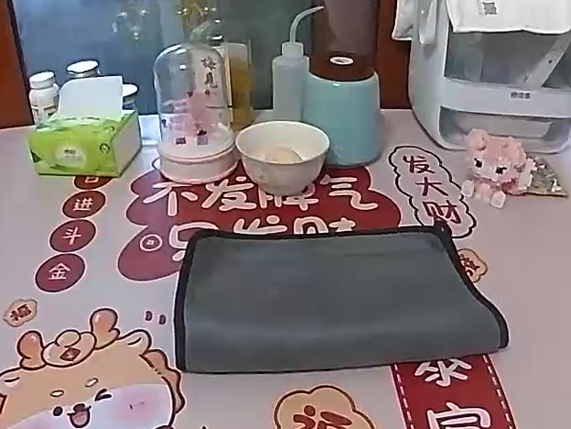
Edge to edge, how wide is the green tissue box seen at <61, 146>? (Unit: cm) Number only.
7.8
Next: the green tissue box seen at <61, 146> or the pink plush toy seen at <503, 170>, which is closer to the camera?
pink plush toy
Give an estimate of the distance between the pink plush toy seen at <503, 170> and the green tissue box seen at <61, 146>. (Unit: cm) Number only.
57.8
